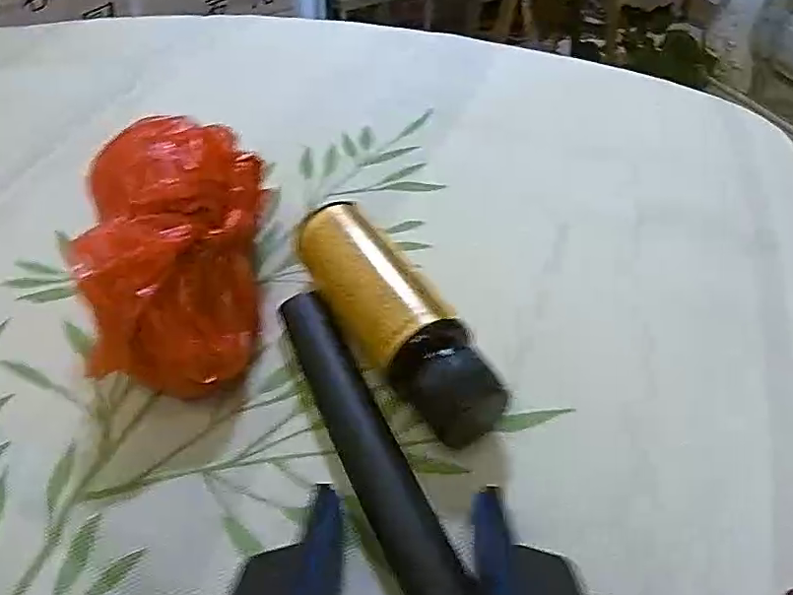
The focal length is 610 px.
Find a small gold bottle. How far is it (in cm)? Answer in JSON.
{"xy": [394, 314], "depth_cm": 13.7}
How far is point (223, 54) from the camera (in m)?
0.28
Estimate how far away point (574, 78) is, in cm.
27.0
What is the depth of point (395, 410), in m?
0.14
